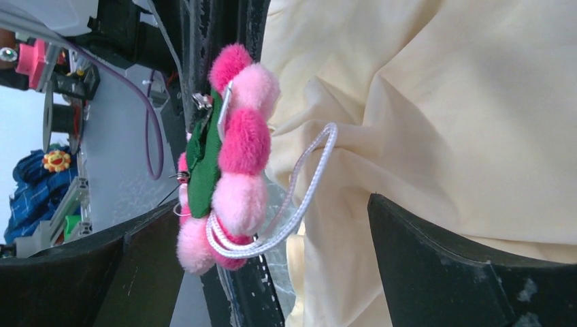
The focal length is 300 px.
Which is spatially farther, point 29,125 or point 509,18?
point 29,125

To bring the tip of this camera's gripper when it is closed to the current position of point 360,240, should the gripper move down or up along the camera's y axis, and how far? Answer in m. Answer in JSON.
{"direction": "down", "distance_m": 0.040}

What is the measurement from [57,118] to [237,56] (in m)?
0.92

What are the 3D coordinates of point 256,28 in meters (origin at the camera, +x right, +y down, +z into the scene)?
(-0.012, -0.042, 0.092)

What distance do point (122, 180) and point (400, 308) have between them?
60.9 centimetres

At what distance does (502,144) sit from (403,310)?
0.14 meters

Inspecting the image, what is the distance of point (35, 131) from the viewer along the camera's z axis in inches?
71.28

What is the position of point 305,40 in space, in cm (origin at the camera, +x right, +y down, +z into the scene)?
(1.2, -12.5, 30.4)

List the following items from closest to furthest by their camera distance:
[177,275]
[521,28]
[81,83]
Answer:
[177,275] → [521,28] → [81,83]

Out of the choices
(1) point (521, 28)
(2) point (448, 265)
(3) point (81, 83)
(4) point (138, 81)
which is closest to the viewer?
(2) point (448, 265)

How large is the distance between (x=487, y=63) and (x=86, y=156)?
872 millimetres

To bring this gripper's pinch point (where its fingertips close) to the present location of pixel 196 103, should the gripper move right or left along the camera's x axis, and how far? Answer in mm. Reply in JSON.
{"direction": "left", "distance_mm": 25}

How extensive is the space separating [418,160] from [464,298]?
165 millimetres

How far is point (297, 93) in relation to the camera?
12.06 inches

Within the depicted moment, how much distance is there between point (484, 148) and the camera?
194 millimetres

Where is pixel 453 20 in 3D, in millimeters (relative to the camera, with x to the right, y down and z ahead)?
(112, -99, 205)

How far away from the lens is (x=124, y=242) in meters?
0.08

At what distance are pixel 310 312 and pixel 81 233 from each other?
0.70m

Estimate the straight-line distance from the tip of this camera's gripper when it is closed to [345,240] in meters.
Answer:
0.09

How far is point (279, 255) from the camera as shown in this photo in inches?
12.03

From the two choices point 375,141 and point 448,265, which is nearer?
point 448,265

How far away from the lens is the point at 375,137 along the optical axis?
208 millimetres

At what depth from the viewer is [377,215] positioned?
13.0cm

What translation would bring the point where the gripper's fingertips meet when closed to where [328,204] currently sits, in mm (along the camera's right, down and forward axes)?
(29, 9, 49)

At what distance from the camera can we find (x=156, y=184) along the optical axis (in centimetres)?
48.8

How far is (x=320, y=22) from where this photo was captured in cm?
29.5

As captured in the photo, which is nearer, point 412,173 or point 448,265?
point 448,265
